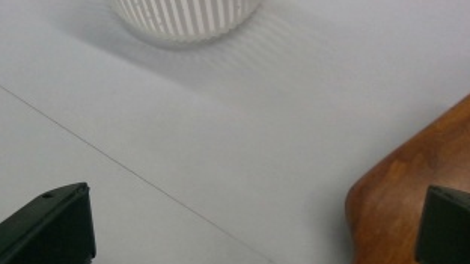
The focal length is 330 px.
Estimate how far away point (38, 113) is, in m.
0.235
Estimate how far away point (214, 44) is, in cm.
23.5
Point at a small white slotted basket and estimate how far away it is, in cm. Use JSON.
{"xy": [172, 18], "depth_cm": 21.1}
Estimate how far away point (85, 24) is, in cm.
25.6
